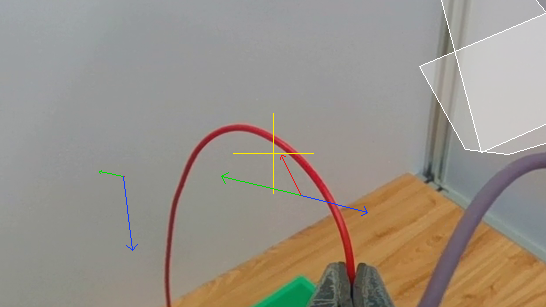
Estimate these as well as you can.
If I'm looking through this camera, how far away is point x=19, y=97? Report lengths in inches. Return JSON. {"estimate_in": 22.5}
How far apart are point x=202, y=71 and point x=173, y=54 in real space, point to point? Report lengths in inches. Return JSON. {"estimate_in": 1.7}
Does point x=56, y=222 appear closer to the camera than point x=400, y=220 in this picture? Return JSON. {"estimate": true}
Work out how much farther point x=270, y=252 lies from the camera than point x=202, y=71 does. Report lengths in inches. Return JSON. {"estimate_in": 8.0}
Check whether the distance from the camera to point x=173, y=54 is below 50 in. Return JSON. {"estimate": true}
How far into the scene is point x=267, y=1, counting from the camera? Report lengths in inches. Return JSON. {"estimate_in": 26.7}
